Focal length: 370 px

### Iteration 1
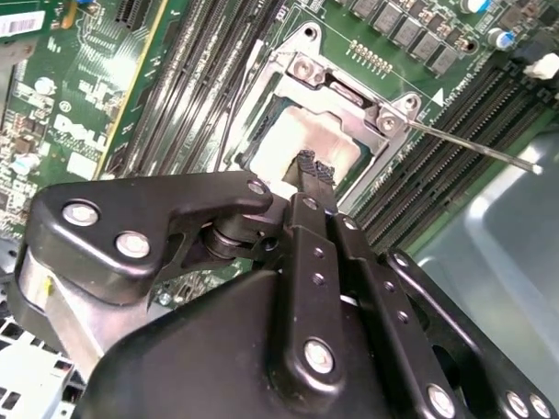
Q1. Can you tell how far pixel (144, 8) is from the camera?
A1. 5.8 inches.


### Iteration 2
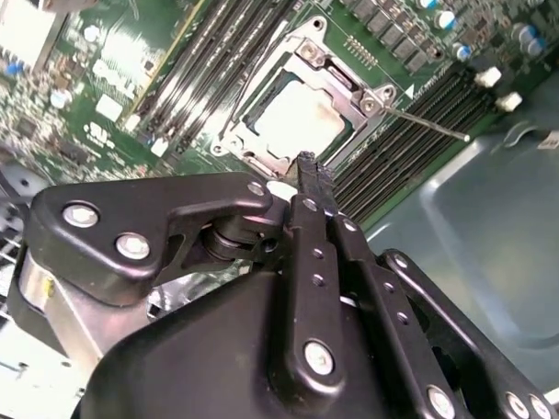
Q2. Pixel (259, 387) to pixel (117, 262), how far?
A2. 1.3 inches.

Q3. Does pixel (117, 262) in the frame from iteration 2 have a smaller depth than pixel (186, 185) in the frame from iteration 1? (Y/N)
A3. Y.

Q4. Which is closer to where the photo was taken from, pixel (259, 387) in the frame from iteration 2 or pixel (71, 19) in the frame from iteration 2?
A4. Pixel (259, 387) in the frame from iteration 2.

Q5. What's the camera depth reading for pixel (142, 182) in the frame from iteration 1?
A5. 3.4 inches.

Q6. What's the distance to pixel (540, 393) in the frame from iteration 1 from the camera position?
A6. 3.5 inches.

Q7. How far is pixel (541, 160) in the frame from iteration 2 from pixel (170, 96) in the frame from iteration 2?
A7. 8.0 inches.

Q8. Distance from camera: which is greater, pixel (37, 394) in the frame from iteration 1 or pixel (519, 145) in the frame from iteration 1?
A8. Pixel (37, 394) in the frame from iteration 1.

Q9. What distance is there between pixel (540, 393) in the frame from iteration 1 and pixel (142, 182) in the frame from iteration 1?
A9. 4.3 inches.

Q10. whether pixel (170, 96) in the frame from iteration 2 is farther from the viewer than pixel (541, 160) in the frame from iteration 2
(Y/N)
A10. Y.

